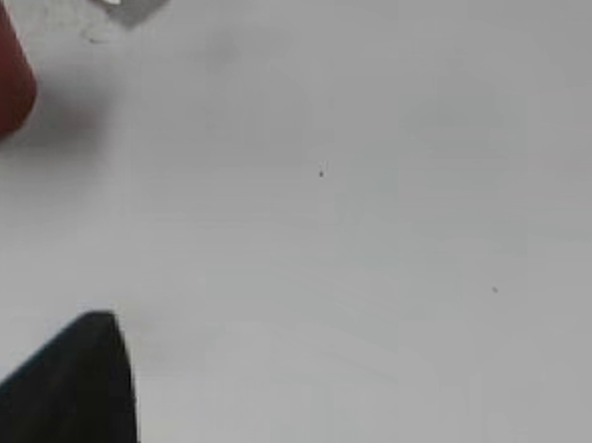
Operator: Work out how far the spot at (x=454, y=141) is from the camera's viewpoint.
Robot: 44.5 cm, roughly.
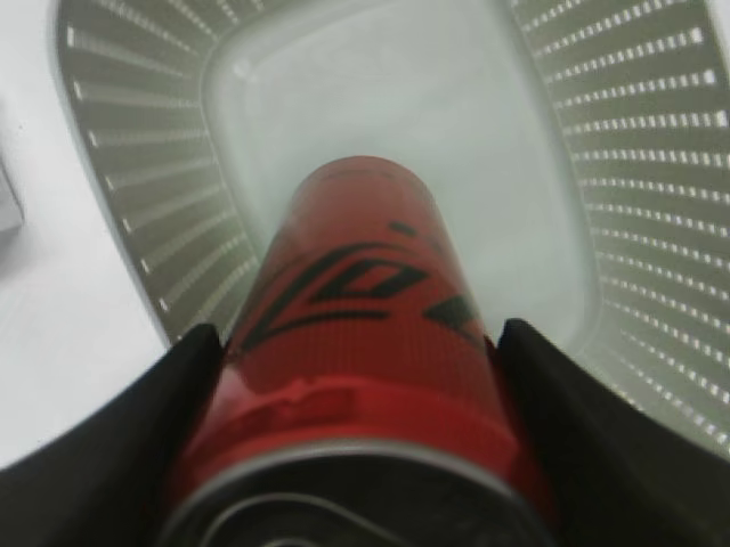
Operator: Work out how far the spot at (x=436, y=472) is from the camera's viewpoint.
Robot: 6.5 cm, roughly.
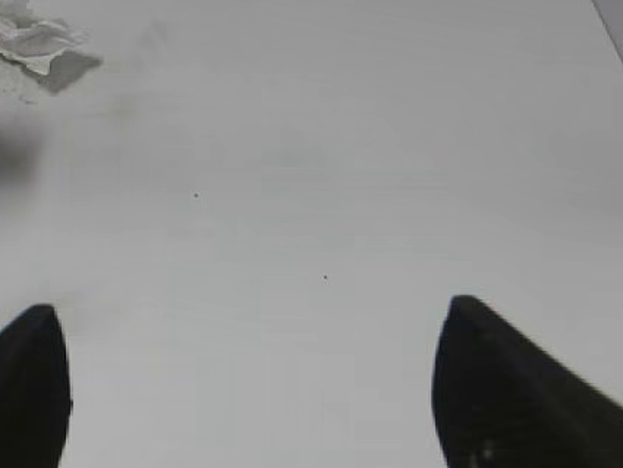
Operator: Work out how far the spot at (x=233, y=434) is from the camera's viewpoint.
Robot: 34.7 cm, roughly.
